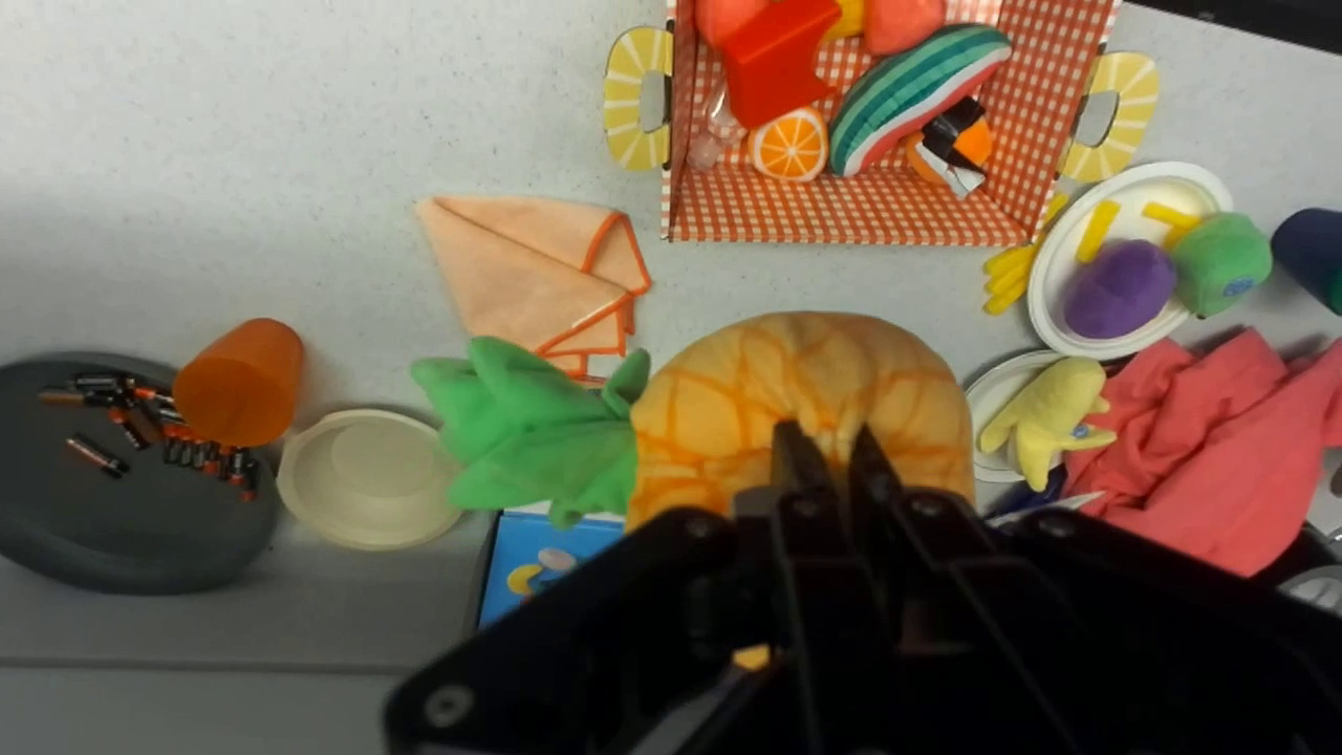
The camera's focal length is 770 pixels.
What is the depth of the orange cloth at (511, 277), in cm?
56.8
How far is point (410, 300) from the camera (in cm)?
59.7
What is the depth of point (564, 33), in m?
0.509
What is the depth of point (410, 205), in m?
0.556
